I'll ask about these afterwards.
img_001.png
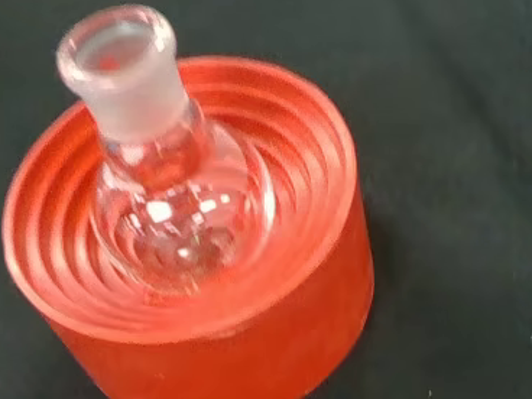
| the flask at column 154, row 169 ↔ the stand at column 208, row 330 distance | 41 mm |
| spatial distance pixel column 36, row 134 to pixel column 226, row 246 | 125 mm |
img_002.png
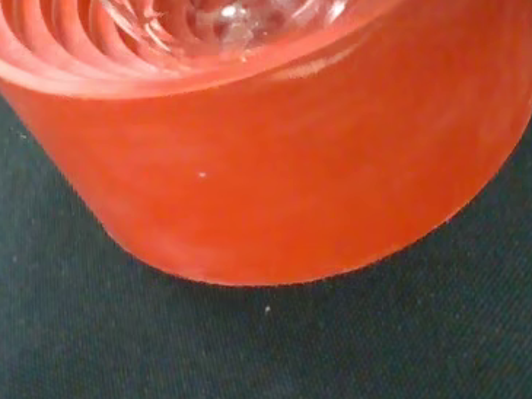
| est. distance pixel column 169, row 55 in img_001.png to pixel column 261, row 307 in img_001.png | 59 mm |
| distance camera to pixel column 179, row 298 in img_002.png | 152 mm |
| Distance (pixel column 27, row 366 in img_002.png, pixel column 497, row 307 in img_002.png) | 78 mm |
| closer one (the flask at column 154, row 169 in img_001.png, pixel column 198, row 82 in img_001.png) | the flask at column 154, row 169 in img_001.png |
